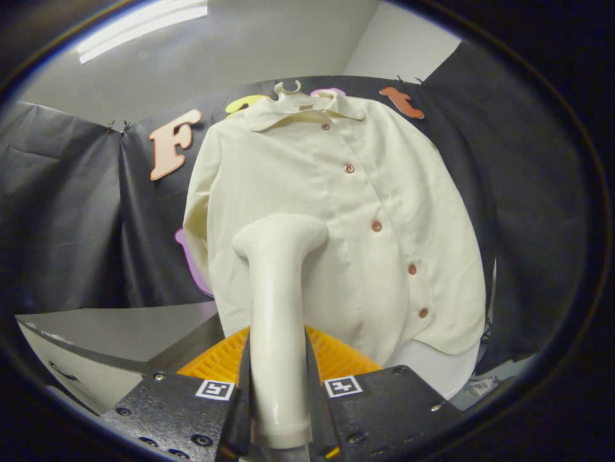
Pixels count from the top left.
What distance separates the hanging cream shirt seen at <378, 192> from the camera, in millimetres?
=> Roughly 289 mm
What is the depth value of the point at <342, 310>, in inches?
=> Roughly 9.1 in
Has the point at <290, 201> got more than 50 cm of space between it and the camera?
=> No
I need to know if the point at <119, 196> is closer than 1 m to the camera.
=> Yes
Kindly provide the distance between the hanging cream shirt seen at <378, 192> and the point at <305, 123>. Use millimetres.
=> Roughly 179 mm
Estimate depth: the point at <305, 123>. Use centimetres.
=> Roughly 31.4 cm
